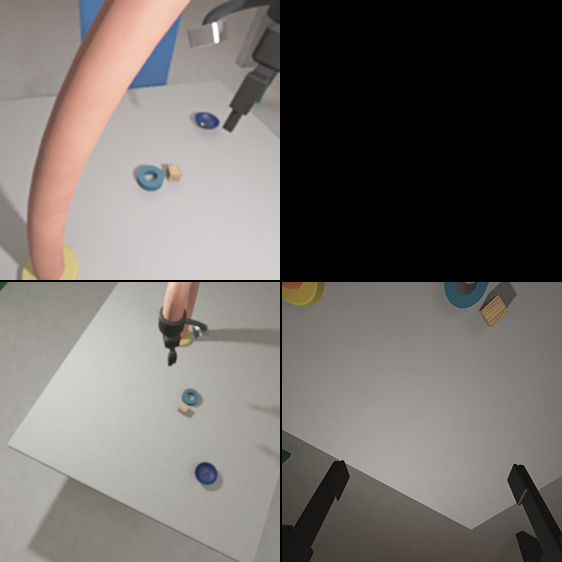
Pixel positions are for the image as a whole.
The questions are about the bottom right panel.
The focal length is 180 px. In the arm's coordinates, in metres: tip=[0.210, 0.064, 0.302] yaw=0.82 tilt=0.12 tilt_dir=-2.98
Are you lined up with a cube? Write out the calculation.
Cube: pixel (493, 311)
Where the gripper would land: (443, 362)
Gap right in the picture ≈ 0.071 m
Gap up in the picture ≈ 0.081 m
Picture right, in the arm's axes = (cos(yaw), sin(yaw)) = (cos(0.82), sin(0.82)) = (0.682, 0.731)
Picture up, in the arm's axes = (-sin(yaw), cos(yaw)) = (-0.731, 0.682)
Move = gap right × picture right + gap up × picture up = 0.071 × (0.682, 0.731) + 0.081 × (-0.731, 0.682) = (-0.011, 0.107) m
New position = tip + move = (0.210, 0.064) + (-0.011, 0.107) = (0.199, 0.171) m
Distance to move = √((-0.011)² + 0.107²) = 0.108 m
Lined up (within 0.02 m)? 0.108 ≥ 0.02, so no
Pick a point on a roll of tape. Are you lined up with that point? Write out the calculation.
Roll of tape: pixel (464, 299)
Where the gripper would land: (443, 362)
Gap right in the picture ≈ 0.027 m
Gap up in the picture ≈ 0.096 m
Picture right, in the arm's axes = (cos(yaw), sin(yaw)) = (cos(0.82), sin(0.82)) = (0.682, 0.731)
Picture up, in the arm's axes = (-sin(yaw), cos(yaw)) = (-0.731, 0.682)
Move = gap right × picture right + gap up × picture up = 0.027 × (0.682, 0.731) + 0.096 × (-0.731, 0.682) = (-0.052, 0.085) m
New position = tip + move = (0.210, 0.064) + (-0.052, 0.085) = (0.158, 0.149) m
Distance to move = √((-0.052)² + 0.085²) = 0.100 m
Lined up (within 0.02 m)? 0.100 ≥ 0.02, so no
